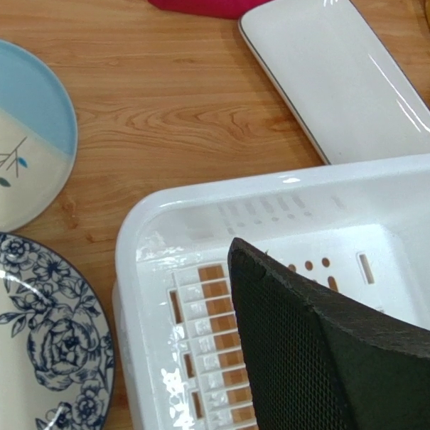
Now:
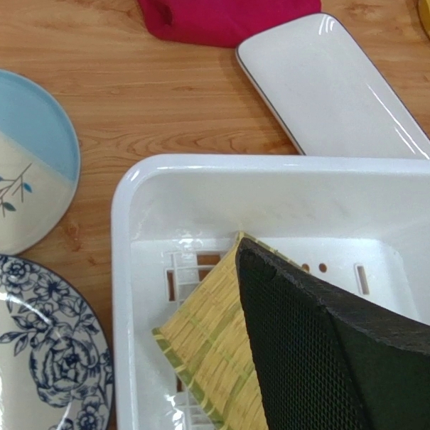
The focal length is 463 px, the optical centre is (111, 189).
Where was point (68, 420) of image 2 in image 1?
[67, 404]
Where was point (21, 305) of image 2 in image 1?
[20, 284]
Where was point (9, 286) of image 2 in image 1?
[7, 265]
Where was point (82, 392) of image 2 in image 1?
[81, 376]
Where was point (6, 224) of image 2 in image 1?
[1, 200]
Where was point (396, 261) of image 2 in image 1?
[399, 239]
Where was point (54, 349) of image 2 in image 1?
[53, 331]
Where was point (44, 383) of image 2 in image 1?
[42, 366]
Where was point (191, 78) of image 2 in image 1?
[192, 50]
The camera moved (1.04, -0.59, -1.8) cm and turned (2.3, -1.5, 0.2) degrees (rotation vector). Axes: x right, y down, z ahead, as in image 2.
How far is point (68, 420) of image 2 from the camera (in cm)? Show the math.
In image 1: (67, 404)
Lens distortion: small
With the camera's turn undone = (67, 404) rotated by (-2.3, 1.5, -0.2) degrees = (79, 427)
Disparity in x = 79 - 68 = 11 px
Pixels from centre = 79 - 111 = -32 px
Depth = (focal length * move right - pixels from centre * move ahead) / disparity = (463 * 1.04 - (-32) * (-1.8)) / 11 = (481.52 - 57.6) / 11 = 423.92 / 11 = 38.5 cm
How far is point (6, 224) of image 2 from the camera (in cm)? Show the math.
In image 1: (1, 200)
Lens distortion: small
With the camera's turn undone = (1, 200) rotated by (-2.3, 1.5, -0.2) degrees = (14, 219)
Disparity in x = 14 - 6 = 8 px, too small to triangulate
Depth: about 43.9 cm
